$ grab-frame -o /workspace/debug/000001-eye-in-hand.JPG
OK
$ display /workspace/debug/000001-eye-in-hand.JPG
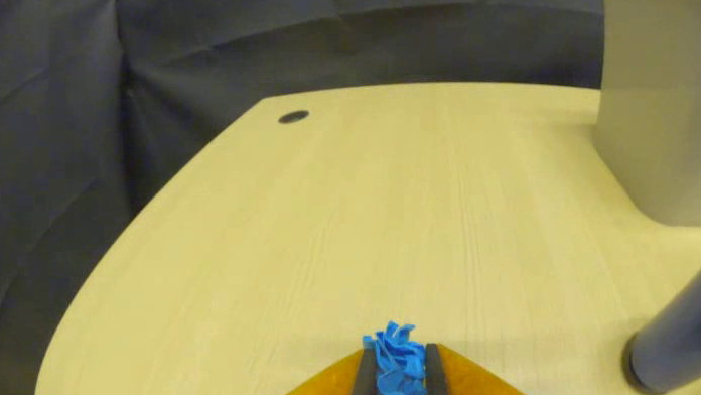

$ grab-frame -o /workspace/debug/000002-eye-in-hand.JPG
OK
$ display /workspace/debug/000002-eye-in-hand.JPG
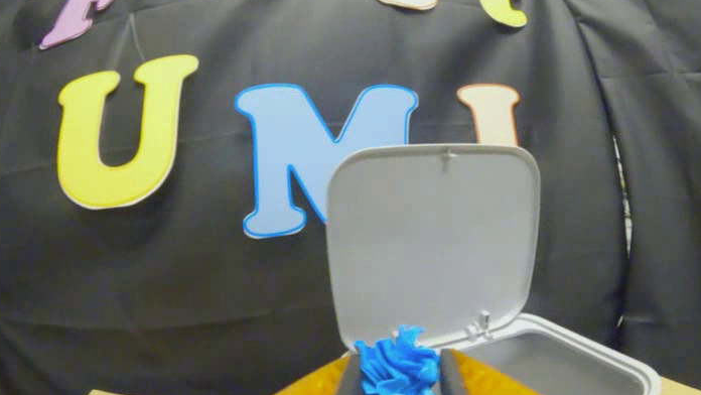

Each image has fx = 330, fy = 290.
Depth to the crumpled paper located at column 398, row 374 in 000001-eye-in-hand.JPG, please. The distance from the camera to the crumpled paper located at column 398, row 374 in 000001-eye-in-hand.JPG is 125 mm.
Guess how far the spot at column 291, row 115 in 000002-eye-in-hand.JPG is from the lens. In camera coordinates, the spot at column 291, row 115 in 000002-eye-in-hand.JPG has a depth of 551 mm.
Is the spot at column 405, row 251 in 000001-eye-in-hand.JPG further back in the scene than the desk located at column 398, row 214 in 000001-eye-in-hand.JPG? No.
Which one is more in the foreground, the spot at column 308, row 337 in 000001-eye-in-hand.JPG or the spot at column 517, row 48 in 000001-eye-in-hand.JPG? Out of the spot at column 308, row 337 in 000001-eye-in-hand.JPG and the spot at column 517, row 48 in 000001-eye-in-hand.JPG, closest to the camera is the spot at column 308, row 337 in 000001-eye-in-hand.JPG.
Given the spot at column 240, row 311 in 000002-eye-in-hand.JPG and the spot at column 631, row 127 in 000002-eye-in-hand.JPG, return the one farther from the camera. As for the spot at column 240, row 311 in 000002-eye-in-hand.JPG and the spot at column 631, row 127 in 000002-eye-in-hand.JPG, the farther away is the spot at column 631, row 127 in 000002-eye-in-hand.JPG.
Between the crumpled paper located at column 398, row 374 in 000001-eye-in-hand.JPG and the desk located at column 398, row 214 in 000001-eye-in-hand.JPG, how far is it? The straight-line distance between the desk located at column 398, row 214 in 000001-eye-in-hand.JPG and the crumpled paper located at column 398, row 374 in 000001-eye-in-hand.JPG is 179 mm.
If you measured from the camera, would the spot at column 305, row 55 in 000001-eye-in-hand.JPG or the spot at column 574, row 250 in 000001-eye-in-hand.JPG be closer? From the camera's viewpoint, the closer of the spot at column 305, row 55 in 000001-eye-in-hand.JPG and the spot at column 574, row 250 in 000001-eye-in-hand.JPG is the spot at column 574, row 250 in 000001-eye-in-hand.JPG.
